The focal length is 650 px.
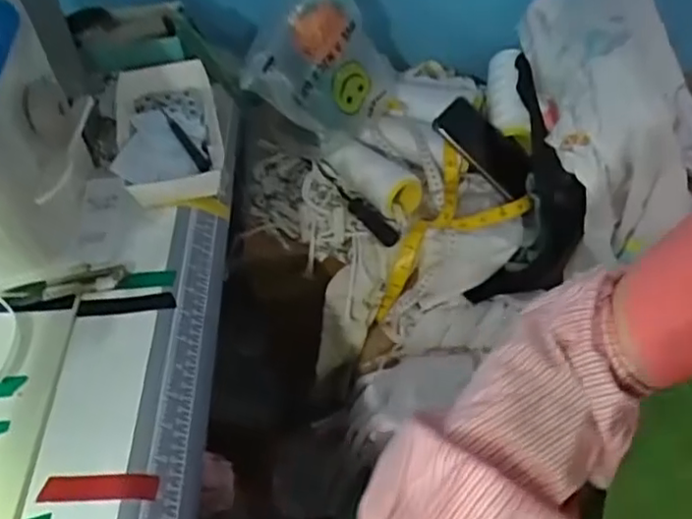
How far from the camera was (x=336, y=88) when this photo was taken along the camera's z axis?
80.0 centimetres

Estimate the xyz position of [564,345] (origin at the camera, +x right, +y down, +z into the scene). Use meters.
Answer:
(0.130, 0.051, 0.389)

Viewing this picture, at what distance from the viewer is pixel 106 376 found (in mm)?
489

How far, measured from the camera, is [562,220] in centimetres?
85.1

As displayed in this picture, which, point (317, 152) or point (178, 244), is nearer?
point (178, 244)

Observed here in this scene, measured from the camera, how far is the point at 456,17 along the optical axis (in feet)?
3.050

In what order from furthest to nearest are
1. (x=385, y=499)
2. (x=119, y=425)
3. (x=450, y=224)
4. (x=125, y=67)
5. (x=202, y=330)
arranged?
(x=450, y=224), (x=125, y=67), (x=202, y=330), (x=119, y=425), (x=385, y=499)

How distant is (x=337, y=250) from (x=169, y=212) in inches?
10.30

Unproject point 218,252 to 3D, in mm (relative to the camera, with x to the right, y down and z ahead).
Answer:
(-118, -7, 606)

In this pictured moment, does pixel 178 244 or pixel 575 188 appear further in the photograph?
pixel 575 188

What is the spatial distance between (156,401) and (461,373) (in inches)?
16.28

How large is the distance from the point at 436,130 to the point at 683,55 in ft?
1.525

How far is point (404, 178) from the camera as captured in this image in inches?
32.45

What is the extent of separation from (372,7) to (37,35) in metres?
0.536

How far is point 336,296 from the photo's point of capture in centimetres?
82.1

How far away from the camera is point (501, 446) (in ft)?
1.270

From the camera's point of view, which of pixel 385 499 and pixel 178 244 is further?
pixel 178 244

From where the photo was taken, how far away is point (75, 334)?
0.520 m

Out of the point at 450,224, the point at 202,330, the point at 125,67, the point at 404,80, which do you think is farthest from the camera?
the point at 404,80

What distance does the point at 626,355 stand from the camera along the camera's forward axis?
0.355m

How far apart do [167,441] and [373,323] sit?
17.42 inches

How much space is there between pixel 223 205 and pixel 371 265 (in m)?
0.236

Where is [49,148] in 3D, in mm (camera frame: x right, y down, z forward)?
(-244, -91, 538)
